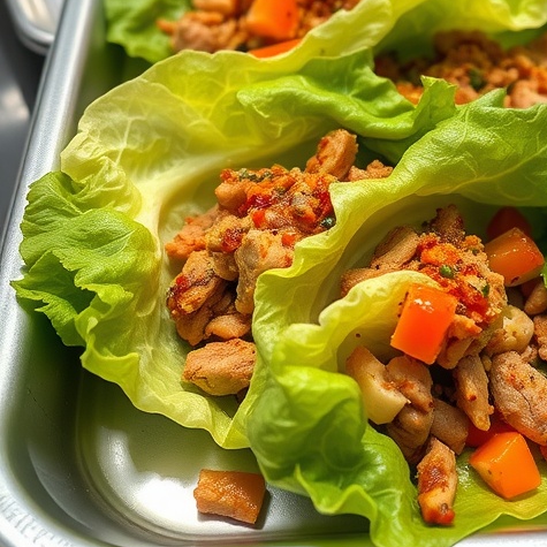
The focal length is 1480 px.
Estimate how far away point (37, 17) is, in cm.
67.7
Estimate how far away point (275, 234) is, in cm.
49.5
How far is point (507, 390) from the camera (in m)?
0.480
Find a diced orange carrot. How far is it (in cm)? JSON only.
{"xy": [424, 323], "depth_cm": 46.1}
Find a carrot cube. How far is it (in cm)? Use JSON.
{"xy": [507, 465], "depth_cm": 46.3}
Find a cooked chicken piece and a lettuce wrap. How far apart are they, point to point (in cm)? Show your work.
Cooked chicken piece: at (533, 403), depth ≈ 47.6 cm
Lettuce wrap: at (169, 183), depth ≈ 54.8 cm
Gap across the image ≈ 14.1 cm
Depth gap = 54.8 - 47.6 = 7.2 cm
Straight-line distance = √(gap across the image² + depth gap²) = √(14.1² + 7.2²) = 15.8 cm
